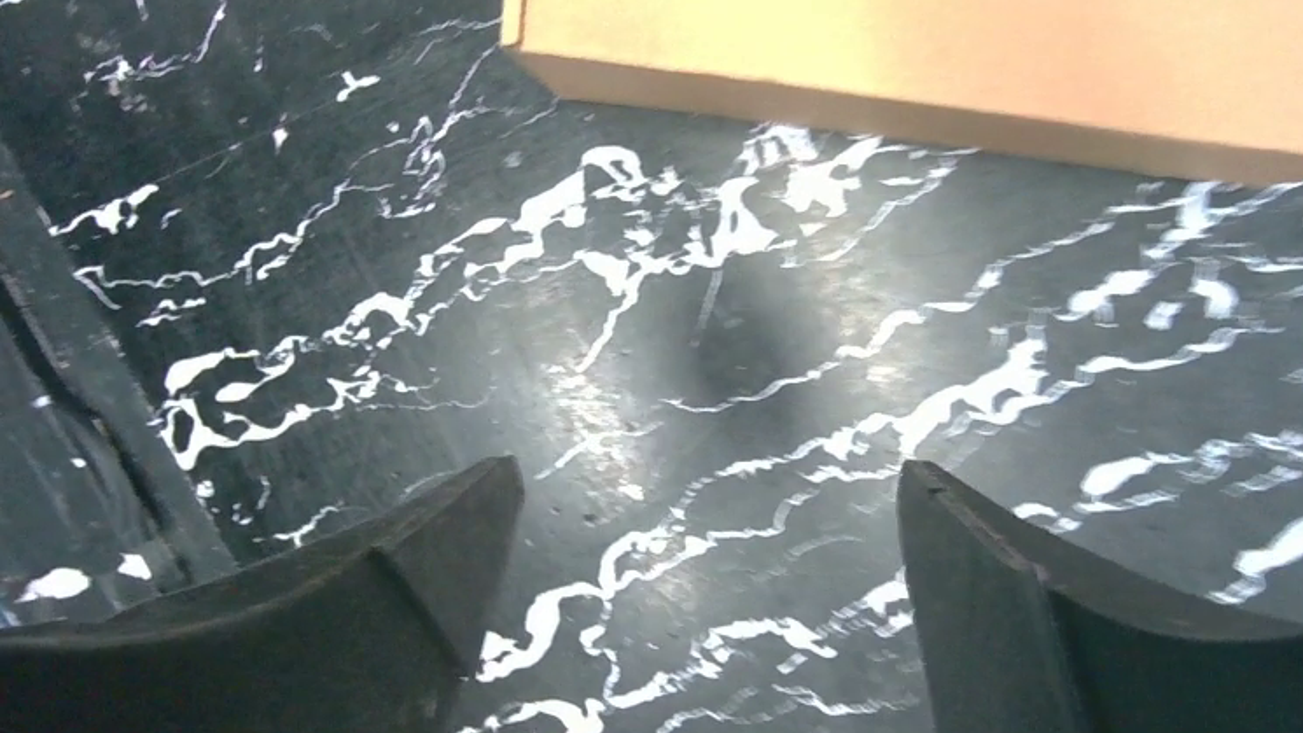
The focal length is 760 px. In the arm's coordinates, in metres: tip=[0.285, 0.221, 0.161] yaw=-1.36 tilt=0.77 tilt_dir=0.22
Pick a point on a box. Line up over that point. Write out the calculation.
Box: at (1228, 70)
Where the gripper would land: (721, 392)
Gap right in the image ≈ 0.147 m
Gap up in the image ≈ 0.100 m
Image right, in the arm's axes = (cos(yaw), sin(yaw)) = (cos(-1.36), sin(-1.36)) = (0.209, -0.978)
Image up, in the arm's axes = (-sin(yaw), cos(yaw)) = (0.978, 0.209)
Move = gap right × image right + gap up × image up = 0.147 × (0.209, -0.978) + 0.100 × (0.978, 0.209) = (0.129, -0.123) m
Goal = tip + move = (0.285, 0.221) + (0.129, -0.123) = (0.414, 0.098) m
Distance to move = √(0.129² + (-0.123)²) = 0.178 m
Lined up to begin with (within 0.02 m)? 0.178 ≥ 0.02, so no
